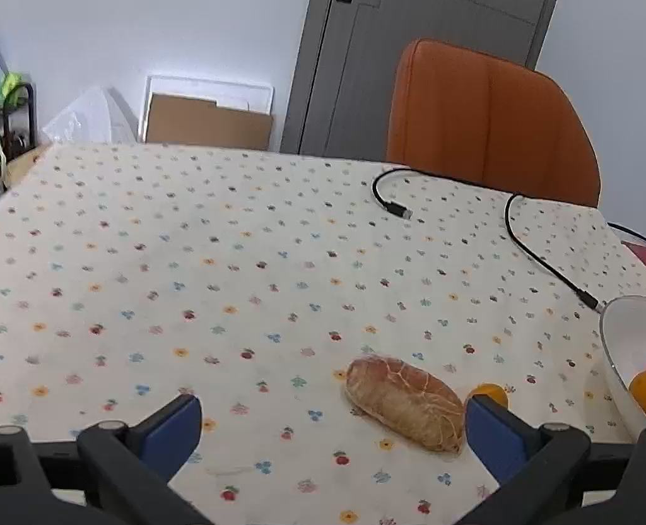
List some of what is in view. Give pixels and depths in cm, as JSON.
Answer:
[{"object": "peeled fruit", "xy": [405, 403], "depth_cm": 23.0}]

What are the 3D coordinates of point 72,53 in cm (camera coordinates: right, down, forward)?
(-92.0, -77.7, 142.9)

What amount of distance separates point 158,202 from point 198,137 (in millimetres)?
1307

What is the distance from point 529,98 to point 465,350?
1.947 ft

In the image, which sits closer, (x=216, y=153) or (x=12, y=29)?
(x=216, y=153)

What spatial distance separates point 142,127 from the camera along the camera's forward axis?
157.2cm

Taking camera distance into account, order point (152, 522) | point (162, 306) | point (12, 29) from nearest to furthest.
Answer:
point (152, 522) < point (162, 306) < point (12, 29)

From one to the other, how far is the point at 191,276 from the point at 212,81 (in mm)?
1450

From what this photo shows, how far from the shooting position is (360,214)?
42.5cm

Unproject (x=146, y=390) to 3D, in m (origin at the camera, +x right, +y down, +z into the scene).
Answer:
(-0.090, 0.064, 0.220)

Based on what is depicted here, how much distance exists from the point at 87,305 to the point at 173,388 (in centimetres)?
8.4

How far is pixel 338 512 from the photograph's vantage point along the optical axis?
18.5cm

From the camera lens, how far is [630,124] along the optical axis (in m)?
1.101

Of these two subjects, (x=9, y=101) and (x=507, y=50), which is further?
(x=507, y=50)

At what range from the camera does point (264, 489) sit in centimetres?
18.8

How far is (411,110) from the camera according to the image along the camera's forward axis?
1.862ft

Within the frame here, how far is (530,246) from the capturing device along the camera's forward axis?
1.480 ft

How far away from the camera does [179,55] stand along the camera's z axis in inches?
59.28
